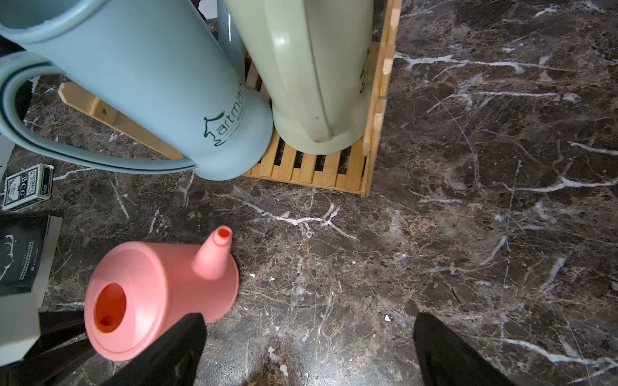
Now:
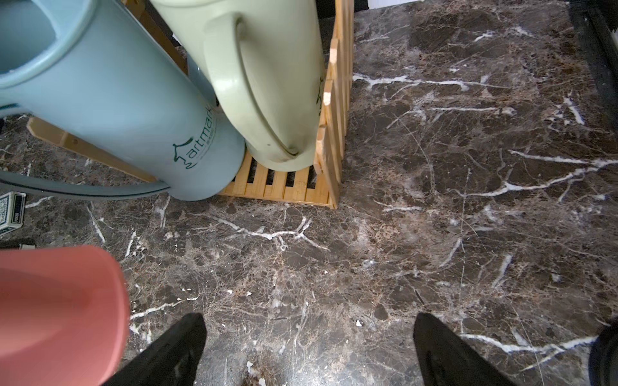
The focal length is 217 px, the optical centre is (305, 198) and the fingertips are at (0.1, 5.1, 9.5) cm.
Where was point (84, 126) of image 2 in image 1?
[116, 92]
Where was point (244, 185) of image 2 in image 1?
[270, 167]
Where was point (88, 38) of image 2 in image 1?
out of view
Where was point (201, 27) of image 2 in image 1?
out of view
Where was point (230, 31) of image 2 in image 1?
out of view
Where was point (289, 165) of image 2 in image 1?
[322, 147]
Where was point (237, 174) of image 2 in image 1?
[264, 156]
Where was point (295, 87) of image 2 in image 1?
[342, 58]
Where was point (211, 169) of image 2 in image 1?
[239, 148]
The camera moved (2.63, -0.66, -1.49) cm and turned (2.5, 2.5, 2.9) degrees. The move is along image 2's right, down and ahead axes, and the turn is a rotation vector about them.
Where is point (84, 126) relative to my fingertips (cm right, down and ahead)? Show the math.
Same point in image 1: (116, 92)
Lens distortion: small, but non-square pixels can throw off triangulation
Depth by eye: about 18.1 cm
Right of the camera: about -18.6 cm
Down from the camera: about -5.6 cm
Offset = (right, down, depth) - fingertips = (-18.6, -5.6, 18.1) - (0.1, 5.1, 9.5) = (-18.7, -10.7, 8.6) cm
Between the fingers? no
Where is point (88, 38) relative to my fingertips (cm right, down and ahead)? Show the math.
Same point in image 1: out of view, so can't triangulate
Depth by eye: about 14.3 cm
Right of the camera: about -14.4 cm
Down from the camera: about -9.9 cm
Offset = (right, down, depth) - fingertips = (-14.4, -9.9, 14.3) - (0.1, 5.1, 9.5) = (-14.5, -15.0, 4.8) cm
Between the fingers? no
